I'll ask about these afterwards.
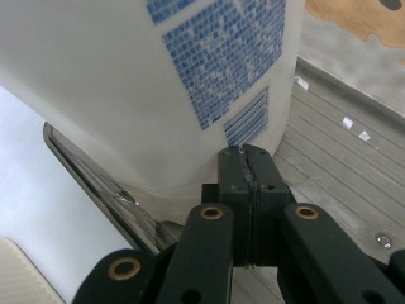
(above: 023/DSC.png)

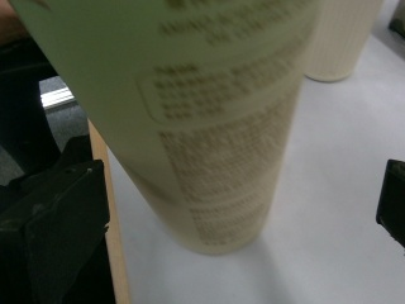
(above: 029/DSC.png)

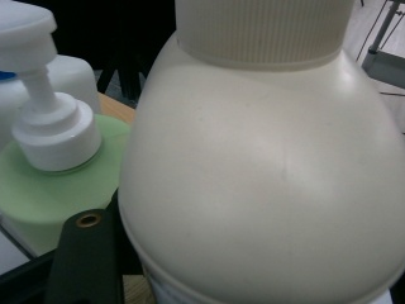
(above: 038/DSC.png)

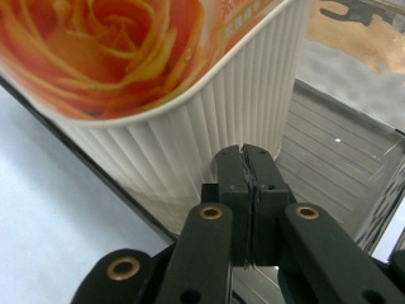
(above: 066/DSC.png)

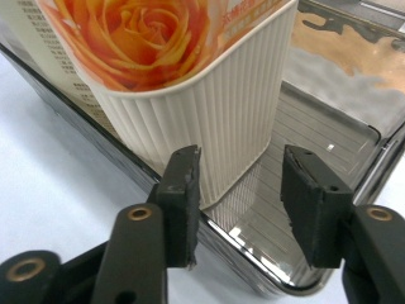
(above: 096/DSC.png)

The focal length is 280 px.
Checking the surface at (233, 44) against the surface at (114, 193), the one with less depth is the surface at (233, 44).
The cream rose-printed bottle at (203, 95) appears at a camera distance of 9.9 cm.
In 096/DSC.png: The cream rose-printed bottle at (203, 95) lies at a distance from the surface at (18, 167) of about 19.1 cm.
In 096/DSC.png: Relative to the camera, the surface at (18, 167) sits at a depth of 22.1 cm.
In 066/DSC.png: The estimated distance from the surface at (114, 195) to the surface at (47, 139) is 7.6 cm.
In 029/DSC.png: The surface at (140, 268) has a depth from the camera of 17.9 cm.
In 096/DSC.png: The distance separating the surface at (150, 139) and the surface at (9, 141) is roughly 19.3 cm.
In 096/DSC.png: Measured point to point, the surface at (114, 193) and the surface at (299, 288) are 14.7 cm apart.
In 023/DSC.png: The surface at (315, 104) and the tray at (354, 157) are 4.3 cm apart.
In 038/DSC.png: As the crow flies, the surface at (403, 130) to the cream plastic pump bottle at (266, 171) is 178.3 cm.
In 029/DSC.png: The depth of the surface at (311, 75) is 25.0 cm.
